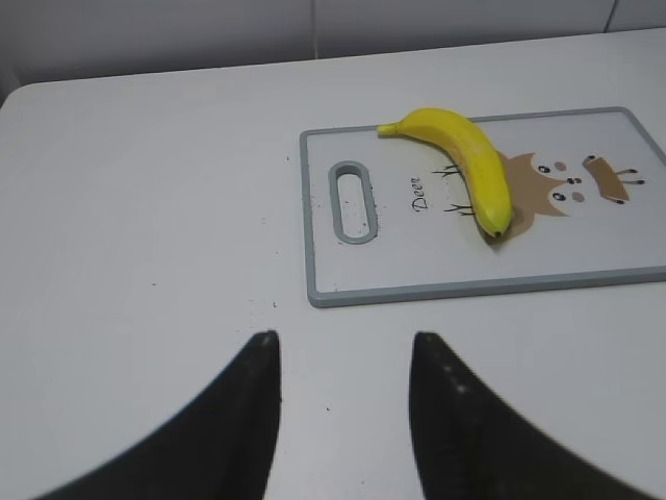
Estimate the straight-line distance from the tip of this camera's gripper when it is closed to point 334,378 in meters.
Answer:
0.26

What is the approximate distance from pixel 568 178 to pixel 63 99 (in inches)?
22.34

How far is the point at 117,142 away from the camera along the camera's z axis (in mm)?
554

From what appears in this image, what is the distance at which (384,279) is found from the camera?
41.8 centimetres

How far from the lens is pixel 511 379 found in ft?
1.20

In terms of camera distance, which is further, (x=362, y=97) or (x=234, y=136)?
(x=362, y=97)

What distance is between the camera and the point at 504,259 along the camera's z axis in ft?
1.41

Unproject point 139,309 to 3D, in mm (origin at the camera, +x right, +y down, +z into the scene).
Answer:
(-157, 60, 411)

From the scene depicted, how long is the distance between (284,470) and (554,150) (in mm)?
393

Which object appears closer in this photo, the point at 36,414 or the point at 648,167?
the point at 36,414

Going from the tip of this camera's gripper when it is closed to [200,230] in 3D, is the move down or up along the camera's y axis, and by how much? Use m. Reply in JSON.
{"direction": "up", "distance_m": 0.037}

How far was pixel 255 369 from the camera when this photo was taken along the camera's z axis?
0.10 m

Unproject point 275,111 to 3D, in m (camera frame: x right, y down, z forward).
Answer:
(-0.069, -0.141, 0.584)

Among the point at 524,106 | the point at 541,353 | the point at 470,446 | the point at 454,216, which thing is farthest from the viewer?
the point at 524,106

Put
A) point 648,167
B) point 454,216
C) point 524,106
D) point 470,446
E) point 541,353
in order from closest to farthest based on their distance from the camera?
point 470,446 → point 541,353 → point 454,216 → point 648,167 → point 524,106

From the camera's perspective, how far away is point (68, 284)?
1.408 ft

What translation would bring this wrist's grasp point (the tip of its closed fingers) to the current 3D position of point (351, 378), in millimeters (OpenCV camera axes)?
(9, 70, 247)

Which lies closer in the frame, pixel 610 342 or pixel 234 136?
pixel 610 342

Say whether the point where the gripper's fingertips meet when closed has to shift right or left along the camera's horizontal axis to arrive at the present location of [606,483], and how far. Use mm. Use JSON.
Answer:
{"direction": "right", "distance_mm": 31}

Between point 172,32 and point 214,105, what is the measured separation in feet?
0.45

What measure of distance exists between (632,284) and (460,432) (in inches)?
15.90

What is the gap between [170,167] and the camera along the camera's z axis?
1.724 ft

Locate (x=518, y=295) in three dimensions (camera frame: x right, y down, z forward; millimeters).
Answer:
(147, 48, 413)

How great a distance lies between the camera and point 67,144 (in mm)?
553

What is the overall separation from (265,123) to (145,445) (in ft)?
1.72

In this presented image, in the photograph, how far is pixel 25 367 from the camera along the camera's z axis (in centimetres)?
38.0

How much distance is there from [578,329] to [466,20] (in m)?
0.45
